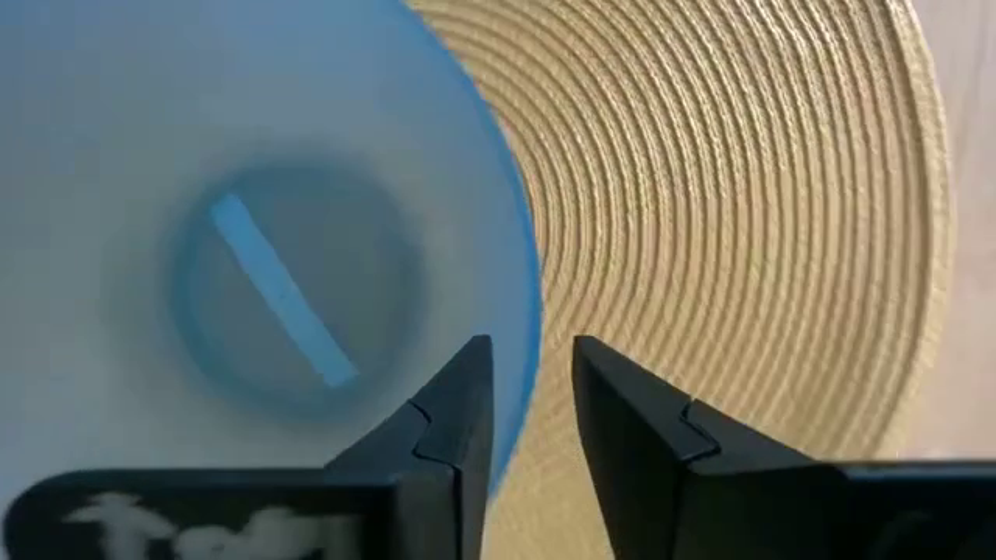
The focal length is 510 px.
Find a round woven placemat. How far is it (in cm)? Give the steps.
Location: (724, 133)
Edge pixels: (543, 274), (948, 218)
Span in the image = √((948 − 543)² + (274 − 218)²) = 409 px
Physical span ≈ 13.4 cm
Distance = focal length × physical span / span in the image = 510 × 13.4 / 409 = 16.7 cm
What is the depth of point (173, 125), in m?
0.173
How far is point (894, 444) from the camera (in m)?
0.167
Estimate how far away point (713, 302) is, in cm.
17.0
